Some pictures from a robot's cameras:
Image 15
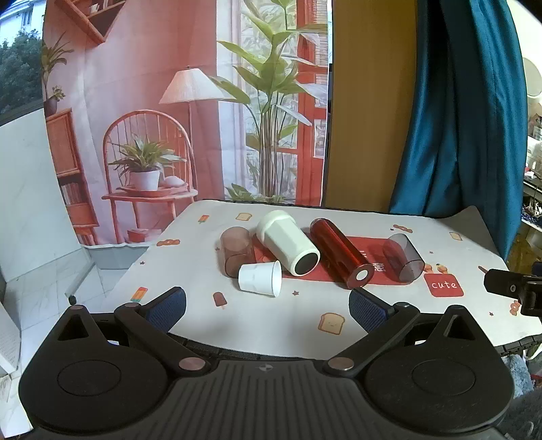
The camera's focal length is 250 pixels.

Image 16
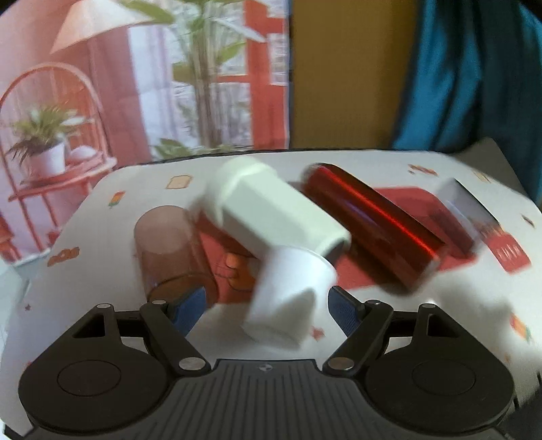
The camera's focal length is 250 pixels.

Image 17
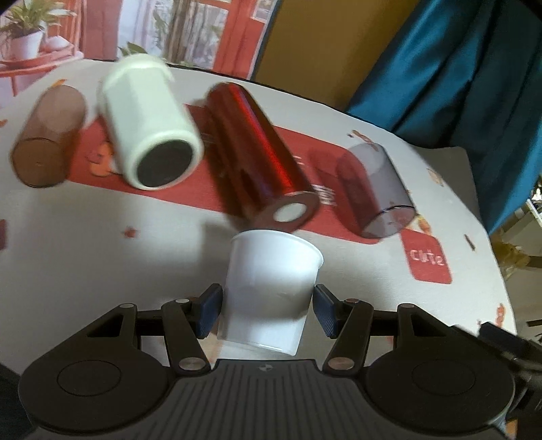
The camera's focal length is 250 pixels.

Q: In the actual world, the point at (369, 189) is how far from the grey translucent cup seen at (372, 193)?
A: 7 millimetres
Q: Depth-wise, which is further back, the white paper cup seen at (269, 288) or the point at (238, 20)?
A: The point at (238, 20)
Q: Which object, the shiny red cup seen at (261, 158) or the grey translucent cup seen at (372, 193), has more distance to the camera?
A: The grey translucent cup
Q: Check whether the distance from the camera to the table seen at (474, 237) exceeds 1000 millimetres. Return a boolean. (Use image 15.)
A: False
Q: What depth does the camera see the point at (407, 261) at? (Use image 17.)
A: 269 millimetres
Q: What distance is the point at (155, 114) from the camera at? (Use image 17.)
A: 169 millimetres
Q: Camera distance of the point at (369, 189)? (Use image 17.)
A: 243 millimetres
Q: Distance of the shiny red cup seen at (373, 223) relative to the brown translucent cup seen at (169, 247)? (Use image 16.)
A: 196 millimetres
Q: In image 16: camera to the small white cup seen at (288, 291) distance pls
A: 152 millimetres
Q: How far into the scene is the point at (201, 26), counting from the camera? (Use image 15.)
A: 650 millimetres
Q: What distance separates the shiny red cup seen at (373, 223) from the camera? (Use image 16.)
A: 244 millimetres
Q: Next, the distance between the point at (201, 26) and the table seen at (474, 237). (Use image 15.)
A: 1149 millimetres
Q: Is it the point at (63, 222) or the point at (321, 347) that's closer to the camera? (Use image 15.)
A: The point at (321, 347)
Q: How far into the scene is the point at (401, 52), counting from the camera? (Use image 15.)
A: 527 millimetres
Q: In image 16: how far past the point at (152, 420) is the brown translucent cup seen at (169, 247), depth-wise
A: 164 millimetres
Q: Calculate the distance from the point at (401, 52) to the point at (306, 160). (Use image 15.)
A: 534 millimetres
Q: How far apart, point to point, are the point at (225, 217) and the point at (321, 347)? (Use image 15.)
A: 471 millimetres
